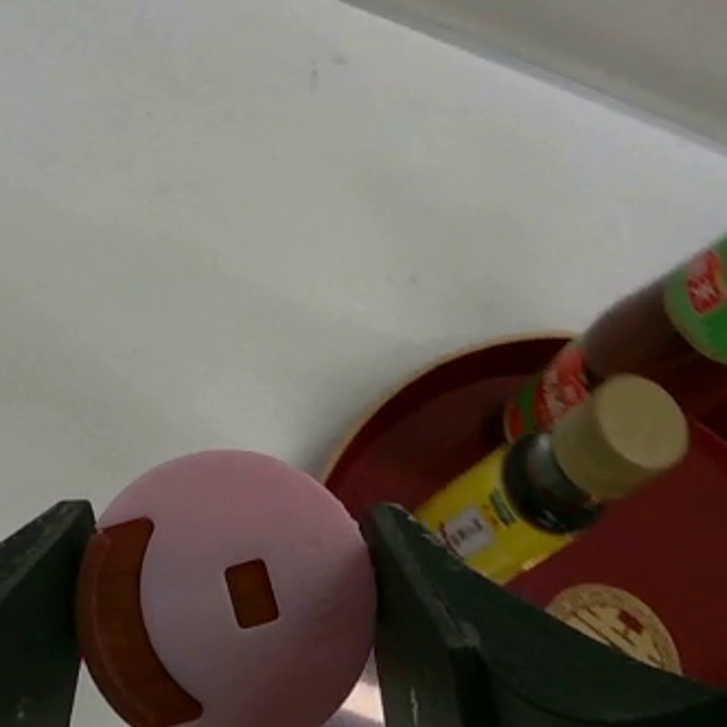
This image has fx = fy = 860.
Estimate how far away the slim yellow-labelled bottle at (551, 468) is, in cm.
27.0
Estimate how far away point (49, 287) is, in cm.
39.1
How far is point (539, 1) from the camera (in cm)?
51.4
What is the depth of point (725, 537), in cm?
40.6
